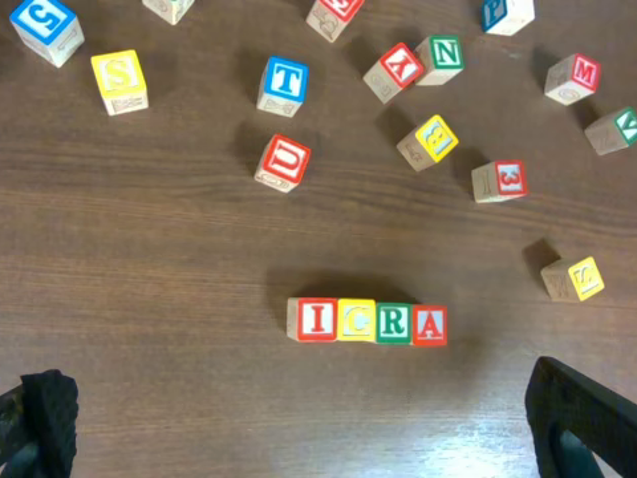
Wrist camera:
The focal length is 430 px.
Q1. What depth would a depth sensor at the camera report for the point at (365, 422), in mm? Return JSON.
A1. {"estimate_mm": 347}

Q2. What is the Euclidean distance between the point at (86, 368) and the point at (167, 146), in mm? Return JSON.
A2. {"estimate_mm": 169}

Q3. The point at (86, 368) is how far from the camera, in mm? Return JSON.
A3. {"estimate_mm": 286}

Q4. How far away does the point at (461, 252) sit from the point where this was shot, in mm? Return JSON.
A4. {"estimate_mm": 392}

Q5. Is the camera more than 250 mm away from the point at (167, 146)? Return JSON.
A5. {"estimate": true}

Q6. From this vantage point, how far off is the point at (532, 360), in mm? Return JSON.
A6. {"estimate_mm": 404}

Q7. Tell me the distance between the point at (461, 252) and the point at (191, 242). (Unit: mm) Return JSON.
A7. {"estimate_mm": 233}

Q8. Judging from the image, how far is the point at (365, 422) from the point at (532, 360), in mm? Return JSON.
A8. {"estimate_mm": 171}

